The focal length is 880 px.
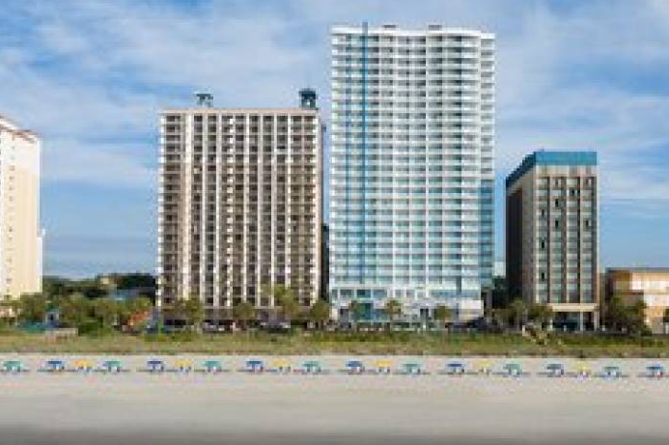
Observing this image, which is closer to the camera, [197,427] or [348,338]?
[197,427]

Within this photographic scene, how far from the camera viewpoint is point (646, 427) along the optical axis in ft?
93.9

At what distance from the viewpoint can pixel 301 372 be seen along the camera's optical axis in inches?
1716

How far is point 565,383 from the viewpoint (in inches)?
1530

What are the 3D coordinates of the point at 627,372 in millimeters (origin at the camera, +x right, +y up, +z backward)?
(15332, -7835, -44932)

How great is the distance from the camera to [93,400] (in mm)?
34722

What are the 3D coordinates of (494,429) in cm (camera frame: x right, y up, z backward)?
(521, -673, -2821)

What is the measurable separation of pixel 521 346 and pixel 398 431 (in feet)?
125

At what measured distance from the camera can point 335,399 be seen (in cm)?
3450

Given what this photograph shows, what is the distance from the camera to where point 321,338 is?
72609mm

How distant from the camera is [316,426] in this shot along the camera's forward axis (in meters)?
28.9

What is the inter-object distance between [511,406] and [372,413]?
5.44m

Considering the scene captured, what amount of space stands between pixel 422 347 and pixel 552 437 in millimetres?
34355

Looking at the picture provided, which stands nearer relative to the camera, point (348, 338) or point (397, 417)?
point (397, 417)

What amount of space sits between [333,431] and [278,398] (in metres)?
7.08

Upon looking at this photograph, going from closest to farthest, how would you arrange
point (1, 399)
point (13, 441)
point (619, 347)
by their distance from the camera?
point (13, 441) < point (1, 399) < point (619, 347)

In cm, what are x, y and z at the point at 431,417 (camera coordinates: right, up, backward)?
(338, -682, -3043)

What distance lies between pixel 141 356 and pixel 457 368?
2020 cm

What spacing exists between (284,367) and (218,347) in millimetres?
17389

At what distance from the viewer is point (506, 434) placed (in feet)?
89.6

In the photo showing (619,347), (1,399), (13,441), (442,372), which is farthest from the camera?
(619,347)

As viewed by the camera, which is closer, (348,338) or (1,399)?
(1,399)

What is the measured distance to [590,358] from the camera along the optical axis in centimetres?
5538
